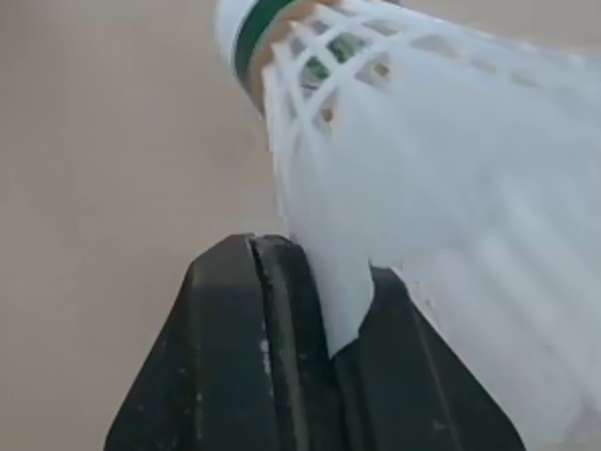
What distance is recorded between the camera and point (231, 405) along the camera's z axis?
0.062 m

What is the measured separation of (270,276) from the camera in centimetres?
7.4

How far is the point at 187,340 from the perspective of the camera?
0.222 feet

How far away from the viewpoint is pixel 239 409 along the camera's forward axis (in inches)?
2.42

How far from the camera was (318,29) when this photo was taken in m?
0.099

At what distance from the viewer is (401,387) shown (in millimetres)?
65

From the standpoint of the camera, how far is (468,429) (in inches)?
2.53

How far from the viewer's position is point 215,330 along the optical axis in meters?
0.067

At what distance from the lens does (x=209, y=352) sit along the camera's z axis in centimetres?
6.5
